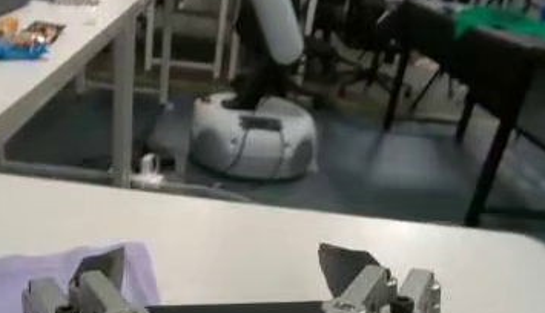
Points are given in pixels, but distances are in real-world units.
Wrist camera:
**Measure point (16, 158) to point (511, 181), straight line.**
Roughly 241.0cm.

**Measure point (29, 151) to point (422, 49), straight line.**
Roughly 197.5cm.

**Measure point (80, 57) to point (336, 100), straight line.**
Roughly 274.3cm.

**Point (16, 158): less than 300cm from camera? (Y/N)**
Y.

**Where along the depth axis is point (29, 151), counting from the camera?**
Looks like 226.6cm.

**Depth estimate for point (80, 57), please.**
Around 95.3cm.

